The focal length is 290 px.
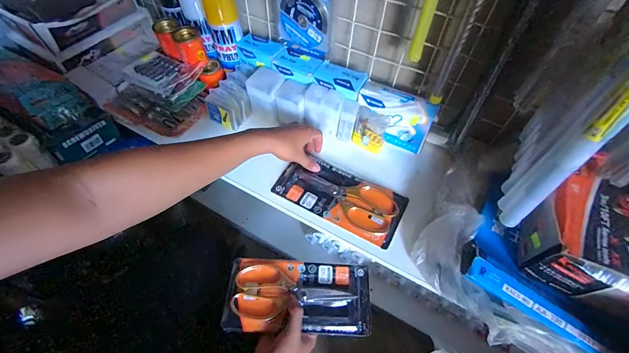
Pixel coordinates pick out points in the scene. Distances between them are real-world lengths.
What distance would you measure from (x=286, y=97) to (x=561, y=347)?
0.578 meters

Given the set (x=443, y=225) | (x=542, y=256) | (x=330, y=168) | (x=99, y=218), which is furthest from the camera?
(x=330, y=168)

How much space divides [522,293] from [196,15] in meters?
0.736

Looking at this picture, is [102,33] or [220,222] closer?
[102,33]

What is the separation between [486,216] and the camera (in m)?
0.461

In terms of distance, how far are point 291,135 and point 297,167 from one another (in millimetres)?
96

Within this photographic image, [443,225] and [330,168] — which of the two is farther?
[330,168]

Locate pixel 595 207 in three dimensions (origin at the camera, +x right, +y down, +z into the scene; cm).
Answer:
(35.9, 3.9, 37.5)

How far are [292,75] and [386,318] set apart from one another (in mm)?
608

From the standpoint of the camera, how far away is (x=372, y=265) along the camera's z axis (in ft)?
2.323

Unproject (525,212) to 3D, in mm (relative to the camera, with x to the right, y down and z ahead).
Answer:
(256, 44, 355)

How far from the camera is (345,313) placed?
1.544ft

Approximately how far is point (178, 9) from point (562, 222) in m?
0.769

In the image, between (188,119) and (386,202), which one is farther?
(188,119)

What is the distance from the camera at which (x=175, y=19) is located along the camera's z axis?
24.82 inches

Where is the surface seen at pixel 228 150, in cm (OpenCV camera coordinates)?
(-12.4, -3.7, 42.0)

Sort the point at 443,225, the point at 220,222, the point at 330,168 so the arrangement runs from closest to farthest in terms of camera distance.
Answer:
the point at 443,225, the point at 330,168, the point at 220,222

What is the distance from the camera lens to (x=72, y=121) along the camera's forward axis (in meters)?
0.592

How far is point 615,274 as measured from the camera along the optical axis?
1.073 feet

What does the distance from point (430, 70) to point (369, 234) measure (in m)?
0.318

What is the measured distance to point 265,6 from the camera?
617 mm

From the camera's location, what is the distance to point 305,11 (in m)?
0.542

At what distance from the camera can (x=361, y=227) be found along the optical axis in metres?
0.506
